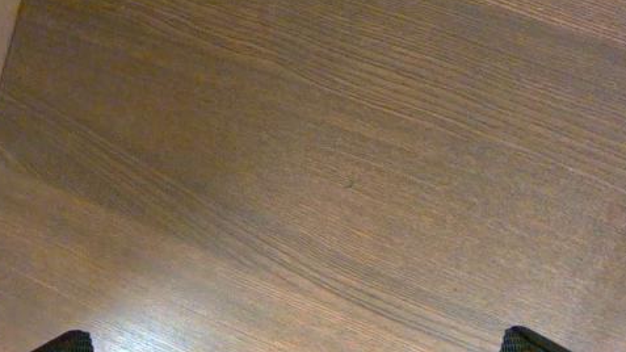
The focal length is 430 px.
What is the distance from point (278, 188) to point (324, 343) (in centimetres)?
14.2

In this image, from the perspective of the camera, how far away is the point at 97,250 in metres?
0.398

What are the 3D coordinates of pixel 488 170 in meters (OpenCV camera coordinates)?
(0.143, -0.004, 0.351)

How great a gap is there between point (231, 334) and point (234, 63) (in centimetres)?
24.3

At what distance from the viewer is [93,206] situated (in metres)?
0.399

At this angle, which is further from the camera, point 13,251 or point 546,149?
point 13,251

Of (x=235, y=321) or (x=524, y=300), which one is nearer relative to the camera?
(x=524, y=300)

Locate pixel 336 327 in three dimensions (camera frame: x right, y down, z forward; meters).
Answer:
(0.020, 0.132, 0.366)

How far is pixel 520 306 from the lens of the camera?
0.345 m

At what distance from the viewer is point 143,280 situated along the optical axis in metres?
0.391

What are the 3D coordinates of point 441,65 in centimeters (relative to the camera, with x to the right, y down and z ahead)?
(10.5, -9.0, 35.7)

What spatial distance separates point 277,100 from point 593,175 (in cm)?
26.3

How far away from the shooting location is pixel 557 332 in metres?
0.341

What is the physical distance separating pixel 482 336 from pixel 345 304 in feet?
0.379

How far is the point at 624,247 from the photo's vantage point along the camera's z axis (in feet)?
1.102

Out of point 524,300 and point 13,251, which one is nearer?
point 524,300

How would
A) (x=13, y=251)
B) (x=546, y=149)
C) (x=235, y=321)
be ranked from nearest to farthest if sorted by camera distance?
(x=546, y=149) → (x=235, y=321) → (x=13, y=251)

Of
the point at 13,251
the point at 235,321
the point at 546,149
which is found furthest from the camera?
the point at 13,251

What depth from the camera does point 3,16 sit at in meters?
0.406

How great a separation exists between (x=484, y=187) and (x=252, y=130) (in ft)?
0.662

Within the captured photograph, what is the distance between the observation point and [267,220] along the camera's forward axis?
37.6cm

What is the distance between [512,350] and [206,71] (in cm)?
35.1

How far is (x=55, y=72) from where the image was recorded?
16.01 inches
